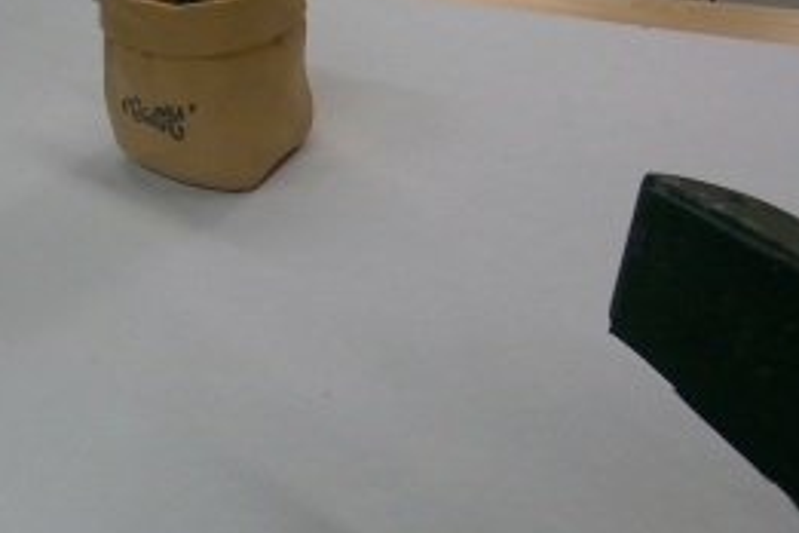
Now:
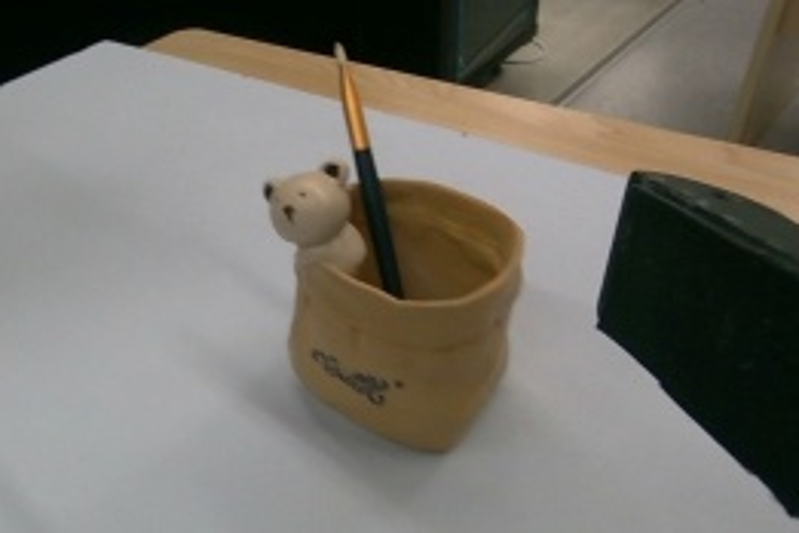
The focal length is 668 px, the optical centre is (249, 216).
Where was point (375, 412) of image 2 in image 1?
[178, 149]
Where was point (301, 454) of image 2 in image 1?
[117, 206]
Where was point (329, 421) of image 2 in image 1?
[148, 182]
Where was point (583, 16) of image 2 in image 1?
out of view
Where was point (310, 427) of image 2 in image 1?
[129, 187]
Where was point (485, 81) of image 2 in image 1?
hidden
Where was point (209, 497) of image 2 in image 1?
[23, 242]
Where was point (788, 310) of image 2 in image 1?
on the gripper
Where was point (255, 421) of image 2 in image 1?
[78, 188]
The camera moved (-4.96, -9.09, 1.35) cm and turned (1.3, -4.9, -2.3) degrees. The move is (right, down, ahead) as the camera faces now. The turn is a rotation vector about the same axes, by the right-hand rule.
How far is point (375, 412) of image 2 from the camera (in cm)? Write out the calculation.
In image 1: (178, 149)
Lens distortion: small
With the camera's turn undone = (178, 149) rotated by (-1.3, 4.9, 2.3) degrees = (238, 163)
Disparity in y = 163 - 412 = -249 px
Pixels from centre = 163 - 216 = -53 px
Depth = (focal length * move down - pixels from centre * move ahead) / disparity = (668 * (-9.09) - (-53) * 1.35) / (-249) = (-6072.12 - (-71.55)) / (-249) = -6000.57 / (-249) = 24.1 cm
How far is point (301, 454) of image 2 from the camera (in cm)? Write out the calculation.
In image 1: (117, 206)
Lens distortion: small
With the camera's turn undone = (117, 206) rotated by (-1.3, 4.9, 2.3) degrees = (176, 217)
Disparity in y = 217 - 454 = -237 px
Pixels from centre = 217 - 216 = 1 px
Depth = (focal length * move down - pixels from centre * move ahead) / disparity = (668 * (-9.09) - 1 * 1.35) / (-237) = (-6072.12 - 1.35) / (-237) = -6073.47 / (-237) = 25.6 cm
